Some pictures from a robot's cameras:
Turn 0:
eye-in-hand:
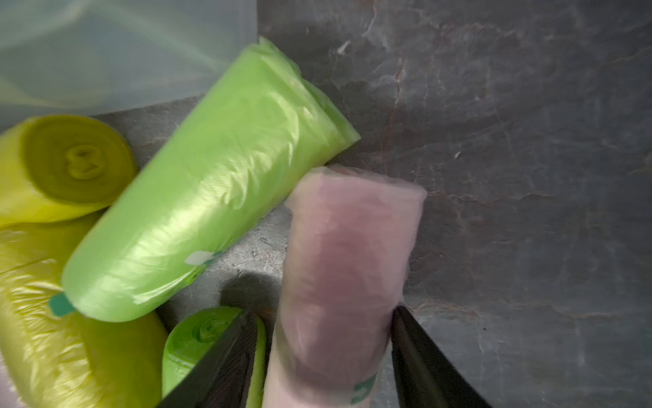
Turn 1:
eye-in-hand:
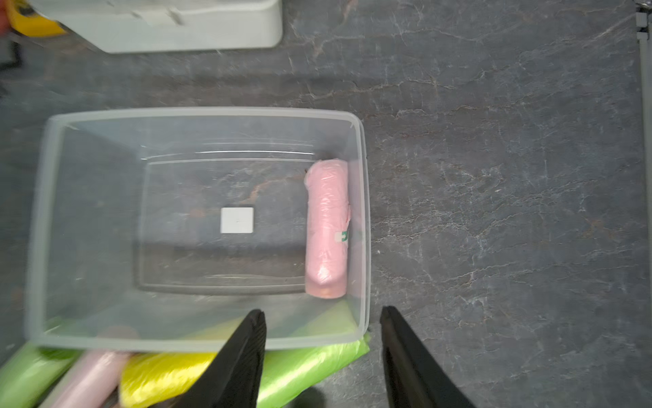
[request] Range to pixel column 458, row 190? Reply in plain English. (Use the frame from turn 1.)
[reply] Somewhere near 11.9 in.
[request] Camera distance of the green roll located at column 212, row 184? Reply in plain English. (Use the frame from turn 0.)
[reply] Depth: 3.6 in.
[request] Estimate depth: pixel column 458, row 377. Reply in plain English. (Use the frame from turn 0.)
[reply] Close to 2.2 in.
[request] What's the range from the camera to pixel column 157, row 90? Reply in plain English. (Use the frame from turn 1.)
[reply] I'd estimate 12.4 in.
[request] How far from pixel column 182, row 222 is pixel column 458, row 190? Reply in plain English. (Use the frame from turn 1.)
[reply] Looks like 14.4 in.
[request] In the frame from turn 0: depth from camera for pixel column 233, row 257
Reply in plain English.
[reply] Close to 5.6 in.
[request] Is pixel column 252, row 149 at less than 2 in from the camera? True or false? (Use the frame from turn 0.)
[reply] false
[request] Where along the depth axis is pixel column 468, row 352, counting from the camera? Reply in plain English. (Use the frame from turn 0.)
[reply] I'd estimate 4.9 in.
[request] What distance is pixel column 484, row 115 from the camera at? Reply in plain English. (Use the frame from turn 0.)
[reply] 4.2 in.
